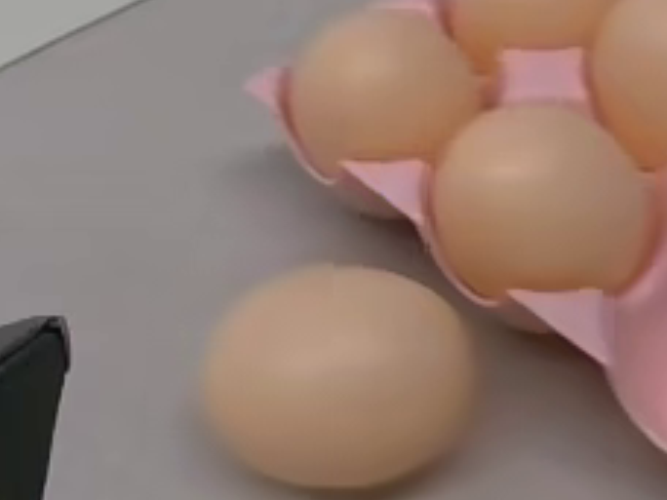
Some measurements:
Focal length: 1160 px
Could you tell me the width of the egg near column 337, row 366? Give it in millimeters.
46

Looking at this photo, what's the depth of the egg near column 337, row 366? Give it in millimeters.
186

